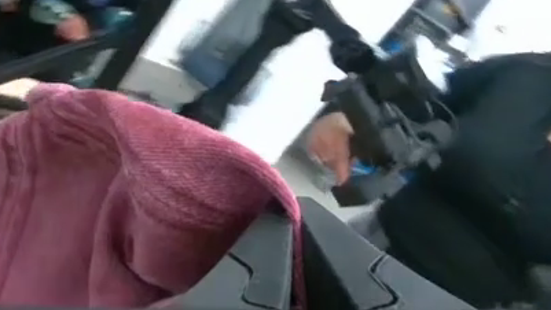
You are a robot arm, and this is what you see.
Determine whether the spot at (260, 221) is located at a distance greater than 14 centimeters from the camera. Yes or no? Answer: No
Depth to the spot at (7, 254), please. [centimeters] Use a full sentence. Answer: The estimated depth of the spot at (7, 254) from the camera is 13.8 centimeters.
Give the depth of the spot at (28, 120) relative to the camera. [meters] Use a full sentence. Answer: From the viewpoint of this photo, the spot at (28, 120) is 0.140 meters away.
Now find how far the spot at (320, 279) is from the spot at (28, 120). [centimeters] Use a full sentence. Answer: A string stretched from the spot at (28, 120) to the spot at (320, 279) would measure 11.4 centimeters.
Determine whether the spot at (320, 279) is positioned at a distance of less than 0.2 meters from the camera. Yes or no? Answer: Yes
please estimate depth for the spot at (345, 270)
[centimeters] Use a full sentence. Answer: Seen from the camera, the spot at (345, 270) lies at a depth of 6.8 centimeters.
